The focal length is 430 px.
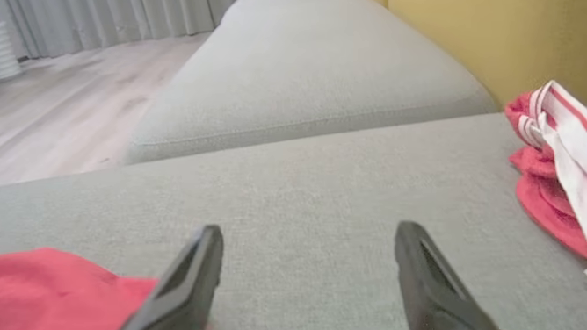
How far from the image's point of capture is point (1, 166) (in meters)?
1.636

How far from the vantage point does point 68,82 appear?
2817mm

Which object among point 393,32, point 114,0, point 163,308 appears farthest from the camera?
point 114,0

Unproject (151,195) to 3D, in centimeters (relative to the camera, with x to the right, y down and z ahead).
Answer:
(-11.9, 2.6, 36.3)

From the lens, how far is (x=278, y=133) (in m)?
0.612

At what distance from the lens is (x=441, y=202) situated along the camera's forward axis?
292 millimetres

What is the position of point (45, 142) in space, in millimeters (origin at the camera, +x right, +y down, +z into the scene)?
(-1023, -90, 1804)

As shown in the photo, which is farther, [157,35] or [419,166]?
[157,35]

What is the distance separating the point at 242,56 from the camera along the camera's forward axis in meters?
0.862

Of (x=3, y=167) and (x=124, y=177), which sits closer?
(x=124, y=177)

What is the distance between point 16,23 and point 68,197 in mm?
4121

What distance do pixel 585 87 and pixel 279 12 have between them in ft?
3.084

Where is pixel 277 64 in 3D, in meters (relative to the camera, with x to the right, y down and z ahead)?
(-0.028, -0.174, 0.770)

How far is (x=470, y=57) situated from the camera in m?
0.765

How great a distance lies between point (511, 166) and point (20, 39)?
4.388 m

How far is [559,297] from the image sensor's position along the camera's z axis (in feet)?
0.680

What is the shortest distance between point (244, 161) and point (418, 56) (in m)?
0.445

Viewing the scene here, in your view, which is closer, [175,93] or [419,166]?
[419,166]

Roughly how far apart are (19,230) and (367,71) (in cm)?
50.8

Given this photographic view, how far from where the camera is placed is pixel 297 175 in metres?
0.360

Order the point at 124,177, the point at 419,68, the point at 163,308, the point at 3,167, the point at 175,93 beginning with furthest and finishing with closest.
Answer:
1. the point at 3,167
2. the point at 175,93
3. the point at 419,68
4. the point at 124,177
5. the point at 163,308

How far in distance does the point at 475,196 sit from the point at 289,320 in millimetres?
160

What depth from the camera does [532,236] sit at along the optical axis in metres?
0.248
